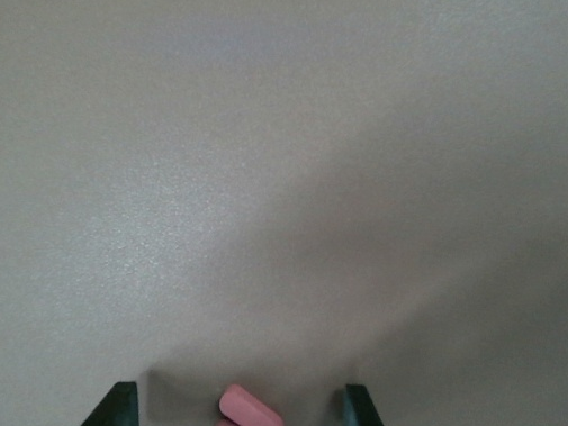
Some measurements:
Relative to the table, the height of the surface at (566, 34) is 0.0 cm.
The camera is 15.4 cm above the table.
